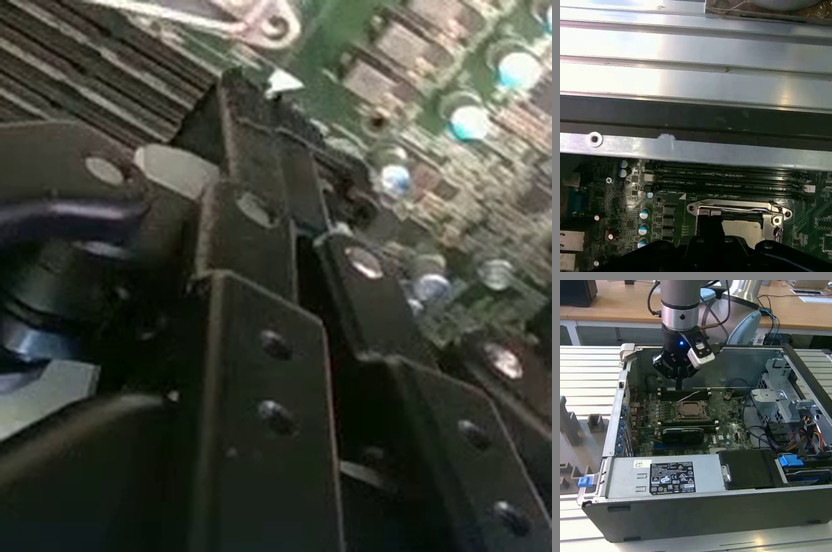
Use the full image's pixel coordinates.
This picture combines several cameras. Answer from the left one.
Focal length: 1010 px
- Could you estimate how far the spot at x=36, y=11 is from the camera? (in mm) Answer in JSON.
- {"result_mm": 199}
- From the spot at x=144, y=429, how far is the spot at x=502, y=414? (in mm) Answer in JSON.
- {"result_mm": 46}
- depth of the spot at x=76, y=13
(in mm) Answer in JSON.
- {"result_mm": 199}
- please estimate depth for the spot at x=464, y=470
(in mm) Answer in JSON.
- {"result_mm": 90}
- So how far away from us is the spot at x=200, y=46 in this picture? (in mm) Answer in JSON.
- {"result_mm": 208}
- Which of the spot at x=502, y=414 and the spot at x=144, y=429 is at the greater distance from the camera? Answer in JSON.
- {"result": "spot at x=502, y=414"}
